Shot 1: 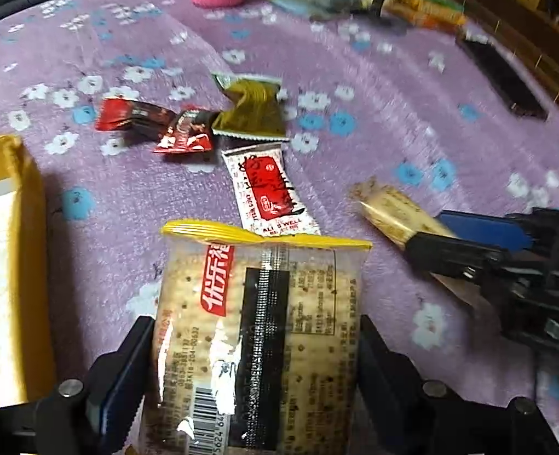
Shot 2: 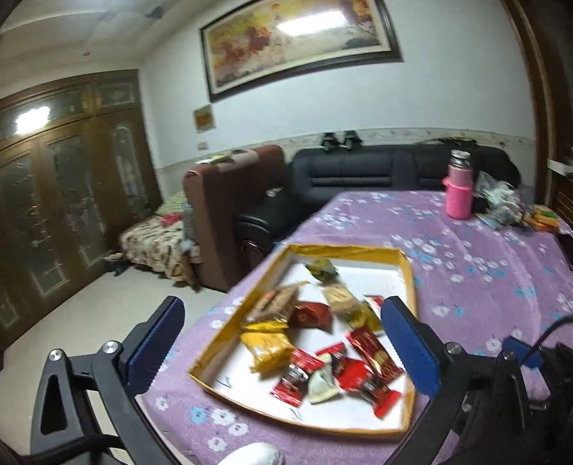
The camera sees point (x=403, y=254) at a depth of 0.362 m.
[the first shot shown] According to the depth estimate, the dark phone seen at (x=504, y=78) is 0.334 m from the camera.
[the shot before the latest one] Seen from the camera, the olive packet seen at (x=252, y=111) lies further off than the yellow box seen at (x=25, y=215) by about 0.074 m.
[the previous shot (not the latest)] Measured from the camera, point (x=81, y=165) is 0.195 m away.
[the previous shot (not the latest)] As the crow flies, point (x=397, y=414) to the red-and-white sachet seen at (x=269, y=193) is 0.136 m.
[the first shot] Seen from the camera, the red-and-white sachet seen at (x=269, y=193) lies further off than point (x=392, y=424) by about 0.114 m.
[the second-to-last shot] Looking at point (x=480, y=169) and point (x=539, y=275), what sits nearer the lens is point (x=539, y=275).
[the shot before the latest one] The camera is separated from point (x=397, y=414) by 0.070 m.
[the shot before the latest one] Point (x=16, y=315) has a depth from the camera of 0.097 m.
